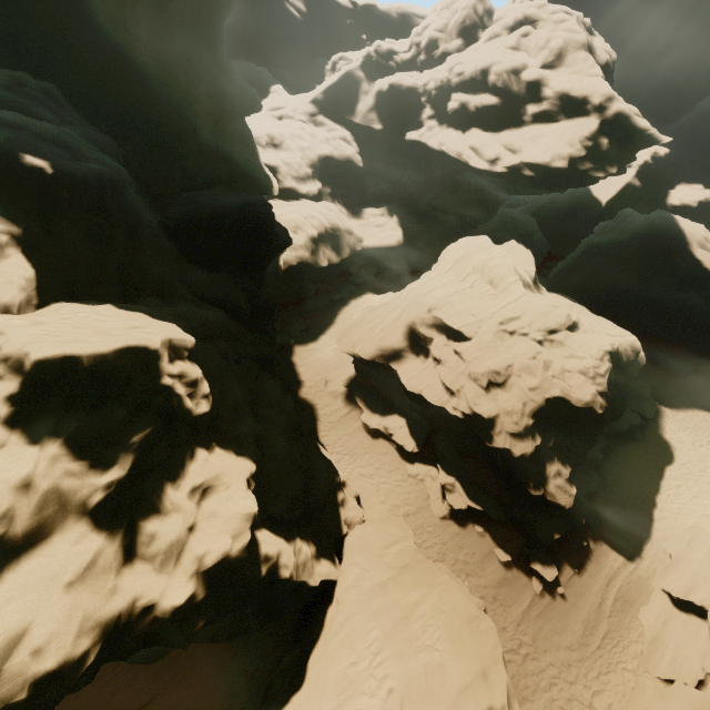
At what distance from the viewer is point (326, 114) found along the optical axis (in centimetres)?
4416

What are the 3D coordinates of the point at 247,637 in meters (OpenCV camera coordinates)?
(-3.81, 10.04, 12.62)

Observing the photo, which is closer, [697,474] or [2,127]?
[2,127]

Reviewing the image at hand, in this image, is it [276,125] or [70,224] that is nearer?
[70,224]

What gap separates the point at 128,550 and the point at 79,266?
877 centimetres

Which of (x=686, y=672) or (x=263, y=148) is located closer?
(x=686, y=672)

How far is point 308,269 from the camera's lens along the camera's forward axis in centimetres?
3088

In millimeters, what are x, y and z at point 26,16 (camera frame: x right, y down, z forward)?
(-15172, -15633, 16375)

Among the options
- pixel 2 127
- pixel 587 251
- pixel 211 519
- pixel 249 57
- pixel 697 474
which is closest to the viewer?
pixel 211 519

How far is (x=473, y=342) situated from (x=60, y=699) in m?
18.8

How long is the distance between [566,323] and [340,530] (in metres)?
16.5

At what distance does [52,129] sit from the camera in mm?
12336

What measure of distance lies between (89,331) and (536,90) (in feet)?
134

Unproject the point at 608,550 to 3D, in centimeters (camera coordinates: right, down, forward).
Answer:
(1175, 907, 1645)

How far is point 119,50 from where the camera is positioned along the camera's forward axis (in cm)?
1834

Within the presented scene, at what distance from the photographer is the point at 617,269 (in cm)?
3412

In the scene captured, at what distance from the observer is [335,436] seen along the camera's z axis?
2041 centimetres

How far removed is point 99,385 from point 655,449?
27363 millimetres

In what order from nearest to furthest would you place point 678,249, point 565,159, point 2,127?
point 2,127 < point 565,159 < point 678,249

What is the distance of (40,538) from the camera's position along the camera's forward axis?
645 cm

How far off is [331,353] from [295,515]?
636 inches

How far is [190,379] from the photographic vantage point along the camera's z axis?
9.75 m

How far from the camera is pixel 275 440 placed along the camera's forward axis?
12.6 m
